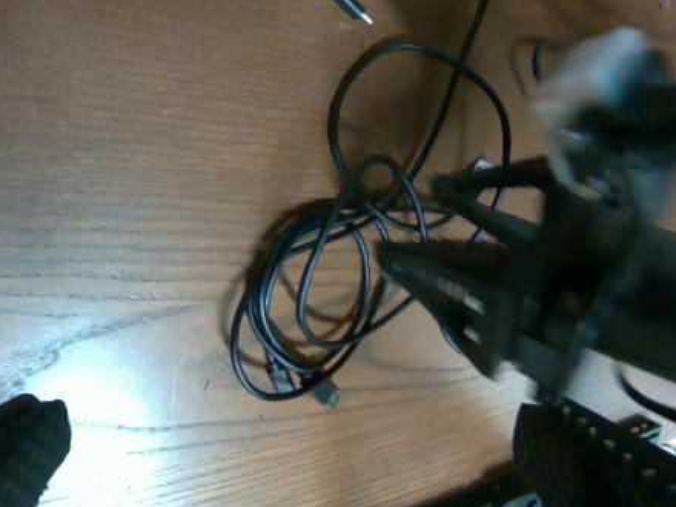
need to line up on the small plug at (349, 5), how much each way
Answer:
right 3 centimeters, up 7 centimeters
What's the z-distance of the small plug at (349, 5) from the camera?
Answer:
26 centimeters
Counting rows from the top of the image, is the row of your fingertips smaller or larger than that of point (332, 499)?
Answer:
smaller
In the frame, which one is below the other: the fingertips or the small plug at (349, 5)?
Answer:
the fingertips
